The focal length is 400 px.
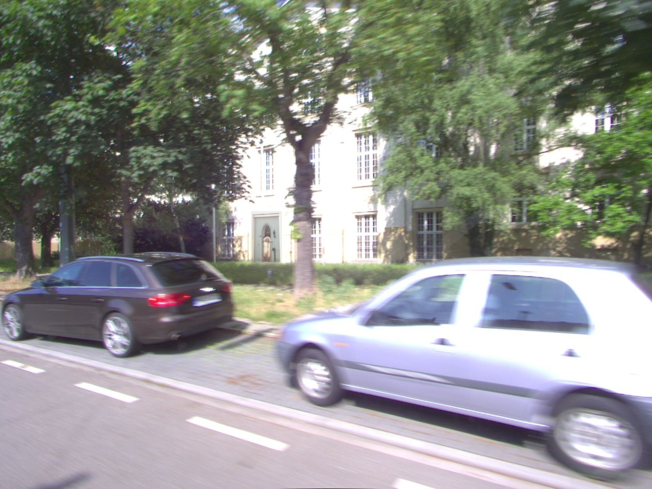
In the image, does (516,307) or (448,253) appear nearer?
(516,307)

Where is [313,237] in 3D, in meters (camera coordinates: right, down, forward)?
(-0.27, -0.16, 9.09)

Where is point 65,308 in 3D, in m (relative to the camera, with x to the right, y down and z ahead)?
(-4.11, 0.97, 6.31)

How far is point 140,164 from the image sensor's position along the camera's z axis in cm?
1034

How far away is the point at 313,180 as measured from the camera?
9.16 metres

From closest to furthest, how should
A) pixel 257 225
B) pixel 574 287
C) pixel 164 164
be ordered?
pixel 574 287 < pixel 164 164 < pixel 257 225

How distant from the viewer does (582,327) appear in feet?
12.5

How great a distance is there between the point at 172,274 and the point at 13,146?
6240 mm

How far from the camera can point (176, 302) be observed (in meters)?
5.65

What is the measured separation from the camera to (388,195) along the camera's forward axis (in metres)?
26.0

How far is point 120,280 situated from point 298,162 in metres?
4.53

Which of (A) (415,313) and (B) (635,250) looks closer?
(A) (415,313)

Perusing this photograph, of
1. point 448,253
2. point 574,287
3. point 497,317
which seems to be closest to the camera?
point 574,287

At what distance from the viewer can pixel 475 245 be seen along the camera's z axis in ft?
67.7

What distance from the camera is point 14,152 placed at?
385 inches

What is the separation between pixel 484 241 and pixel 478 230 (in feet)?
12.2

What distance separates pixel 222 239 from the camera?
34738 millimetres

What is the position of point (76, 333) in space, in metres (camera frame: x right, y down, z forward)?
(-3.97, 1.36, 6.34)

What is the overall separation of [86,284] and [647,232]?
2120 cm

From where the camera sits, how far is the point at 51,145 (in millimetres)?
9891

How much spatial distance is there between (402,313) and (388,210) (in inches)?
890

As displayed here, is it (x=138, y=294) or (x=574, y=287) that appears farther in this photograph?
(x=138, y=294)

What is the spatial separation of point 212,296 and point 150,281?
975mm
